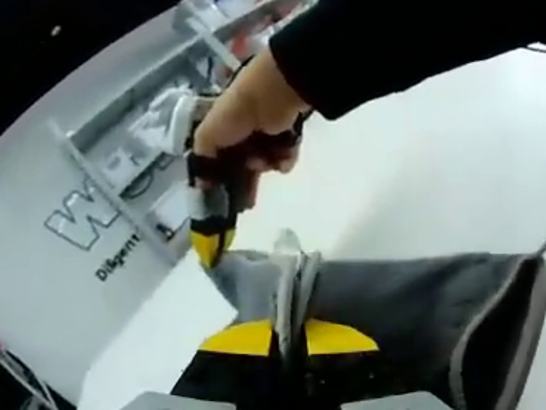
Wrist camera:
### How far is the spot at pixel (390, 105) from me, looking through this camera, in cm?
65.8 centimeters.

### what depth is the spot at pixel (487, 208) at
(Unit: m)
0.226 meters.

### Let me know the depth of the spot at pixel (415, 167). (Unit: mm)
378 millimeters.

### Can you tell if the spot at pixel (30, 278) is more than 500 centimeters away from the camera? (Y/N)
N.

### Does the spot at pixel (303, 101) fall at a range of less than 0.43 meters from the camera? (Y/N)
Y.

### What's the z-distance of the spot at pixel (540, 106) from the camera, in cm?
23.5 centimeters.

